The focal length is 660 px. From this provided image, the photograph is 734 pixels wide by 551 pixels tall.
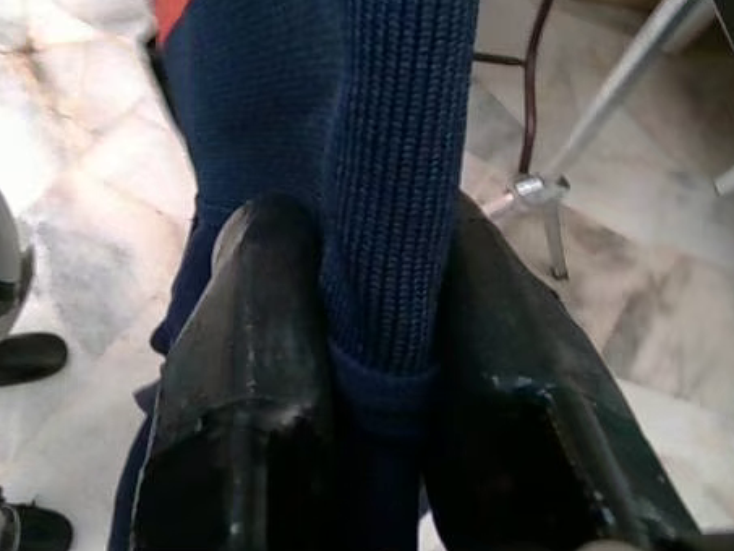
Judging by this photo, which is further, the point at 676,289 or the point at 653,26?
the point at 676,289

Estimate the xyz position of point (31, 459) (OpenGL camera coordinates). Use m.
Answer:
(-0.431, -0.236, -0.809)

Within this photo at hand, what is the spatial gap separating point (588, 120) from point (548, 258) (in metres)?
0.42

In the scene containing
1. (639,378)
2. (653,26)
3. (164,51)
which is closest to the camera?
(164,51)

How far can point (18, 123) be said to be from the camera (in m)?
0.97

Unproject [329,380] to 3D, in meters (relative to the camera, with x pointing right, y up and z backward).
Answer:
(-0.004, -0.010, -0.061)

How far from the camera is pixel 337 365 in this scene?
6.2cm

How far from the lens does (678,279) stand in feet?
4.06

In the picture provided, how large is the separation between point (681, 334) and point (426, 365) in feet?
4.10

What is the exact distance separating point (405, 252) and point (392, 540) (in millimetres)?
28

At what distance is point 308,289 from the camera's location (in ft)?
0.22

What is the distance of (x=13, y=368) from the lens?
2.641ft

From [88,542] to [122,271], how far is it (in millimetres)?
366

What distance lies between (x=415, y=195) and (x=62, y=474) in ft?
2.92

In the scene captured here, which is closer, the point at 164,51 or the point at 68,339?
the point at 164,51

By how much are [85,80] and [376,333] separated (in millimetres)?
1131

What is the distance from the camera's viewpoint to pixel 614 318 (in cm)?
115.6

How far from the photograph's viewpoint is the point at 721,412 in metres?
1.15

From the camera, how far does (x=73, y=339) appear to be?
2.887 feet

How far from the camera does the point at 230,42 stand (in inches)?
4.16

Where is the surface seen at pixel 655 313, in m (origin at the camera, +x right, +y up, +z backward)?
(0.503, -0.065, -1.190)

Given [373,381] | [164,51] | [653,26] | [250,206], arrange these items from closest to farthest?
[373,381] < [250,206] < [164,51] < [653,26]

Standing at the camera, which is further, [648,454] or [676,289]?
[676,289]
